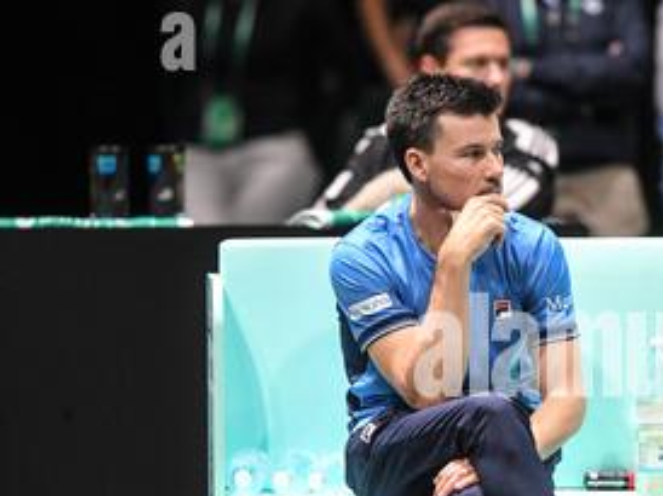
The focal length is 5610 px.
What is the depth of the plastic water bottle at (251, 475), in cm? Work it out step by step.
Endpoints: (248, 450), (248, 495)
Physical size ~ 9.7 cm
Size in the image = 495 - 450 = 45 px
Distance = focal length * physical size / size in the image = 5610 * 9.7 / 45 = 1209.3 cm
